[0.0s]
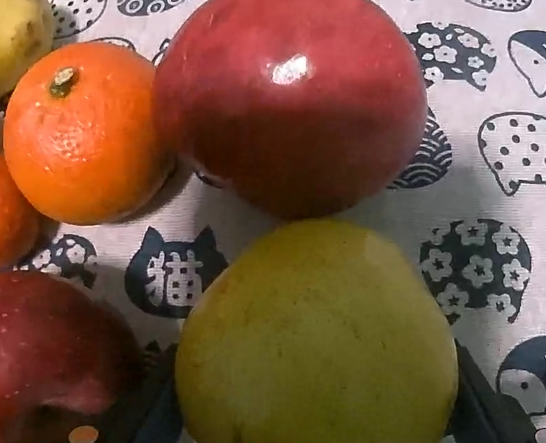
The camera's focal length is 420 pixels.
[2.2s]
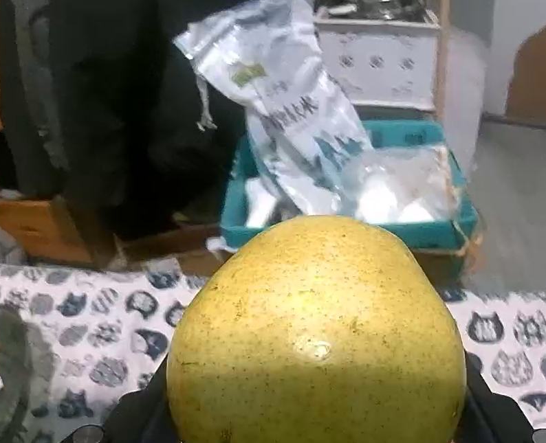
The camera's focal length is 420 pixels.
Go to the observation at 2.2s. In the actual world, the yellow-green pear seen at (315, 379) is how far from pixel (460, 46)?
around 42.5 inches

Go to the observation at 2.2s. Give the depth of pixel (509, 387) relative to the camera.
around 12.8 inches

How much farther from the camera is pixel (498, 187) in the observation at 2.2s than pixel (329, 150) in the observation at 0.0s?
42.3 inches

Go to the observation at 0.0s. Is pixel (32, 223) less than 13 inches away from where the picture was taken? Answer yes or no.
yes

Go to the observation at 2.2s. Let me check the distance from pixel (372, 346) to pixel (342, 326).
around 0.3 inches

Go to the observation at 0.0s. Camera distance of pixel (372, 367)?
around 3.0 inches

